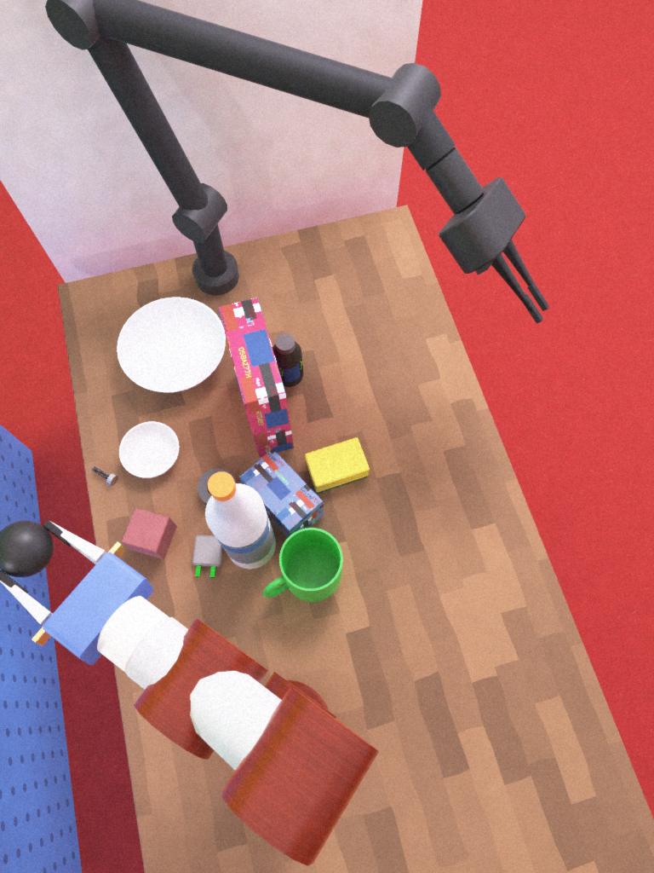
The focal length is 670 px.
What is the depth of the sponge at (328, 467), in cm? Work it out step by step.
True size ≈ 8.9 cm
Opposite edges: (309, 474), (363, 456)
Size in pixels = √((363 − 309)² + (474 − 456)²) = 57 px
Depth = focal length × true size ÷ size in pixels = 670 × 8.9 ÷ 57 = 104.6 cm
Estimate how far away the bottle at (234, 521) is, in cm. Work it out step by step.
True size ≈ 7.2 cm
Opposite edges: (214, 535), (262, 503)
Size in pixels = √((262 − 214)² + (535 − 503)²) = 58 px
Depth = focal length × true size ÷ size in pixels = 670 × 7.2 ÷ 58 = 83.2 cm
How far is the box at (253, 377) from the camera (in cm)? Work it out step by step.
True size ≈ 5.5 cm
Opposite edges: (239, 382), (278, 371)
Size in pixels = √((278 − 239)² + (382 − 371)²) = 41 px
Depth = focal length × true size ÷ size in pixels = 670 × 5.5 ÷ 41 = 89.9 cm
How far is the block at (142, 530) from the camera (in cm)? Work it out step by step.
True size ≈ 6.8 cm
Opposite edges: (127, 525), (170, 541)
Size in pixels = √((170 − 127)² + (541 − 525)²) = 46 px
Depth = focal length × true size ÷ size in pixels = 670 × 6.8 ÷ 46 = 99.0 cm
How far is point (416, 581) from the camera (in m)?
1.012
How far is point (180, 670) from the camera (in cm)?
66.0
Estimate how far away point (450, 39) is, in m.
2.365
